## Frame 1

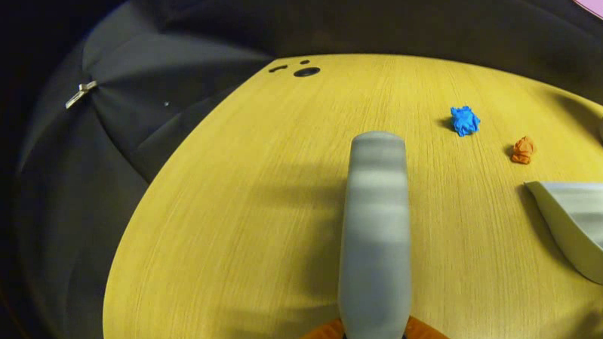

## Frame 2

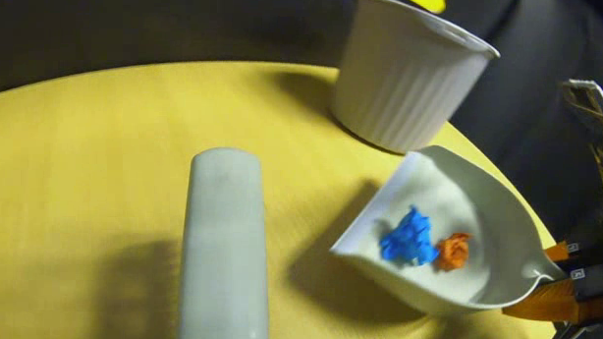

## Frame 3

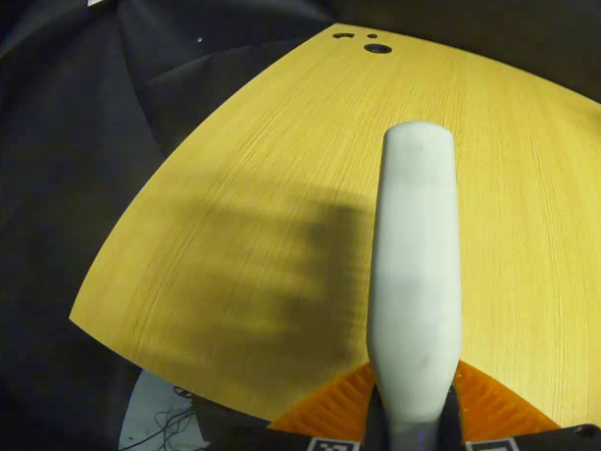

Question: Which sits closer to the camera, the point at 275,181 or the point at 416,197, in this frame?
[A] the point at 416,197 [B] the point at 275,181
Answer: A

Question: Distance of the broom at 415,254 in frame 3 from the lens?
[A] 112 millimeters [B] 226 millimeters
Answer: A

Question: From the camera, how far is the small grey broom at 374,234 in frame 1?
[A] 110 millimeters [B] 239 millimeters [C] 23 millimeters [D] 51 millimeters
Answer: A

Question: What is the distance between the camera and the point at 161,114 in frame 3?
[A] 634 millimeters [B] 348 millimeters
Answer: A

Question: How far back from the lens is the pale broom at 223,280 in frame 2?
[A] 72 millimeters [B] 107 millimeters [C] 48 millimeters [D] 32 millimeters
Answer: B

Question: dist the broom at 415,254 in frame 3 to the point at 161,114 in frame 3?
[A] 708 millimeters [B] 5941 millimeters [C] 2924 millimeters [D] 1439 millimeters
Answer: A

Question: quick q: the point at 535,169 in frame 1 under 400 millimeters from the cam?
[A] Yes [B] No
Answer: A

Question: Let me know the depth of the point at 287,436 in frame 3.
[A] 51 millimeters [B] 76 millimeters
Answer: B

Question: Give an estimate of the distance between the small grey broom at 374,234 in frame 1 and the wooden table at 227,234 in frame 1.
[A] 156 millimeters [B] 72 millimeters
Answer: A

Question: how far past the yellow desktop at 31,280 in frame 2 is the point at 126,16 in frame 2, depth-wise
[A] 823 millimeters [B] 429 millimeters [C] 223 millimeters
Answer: C

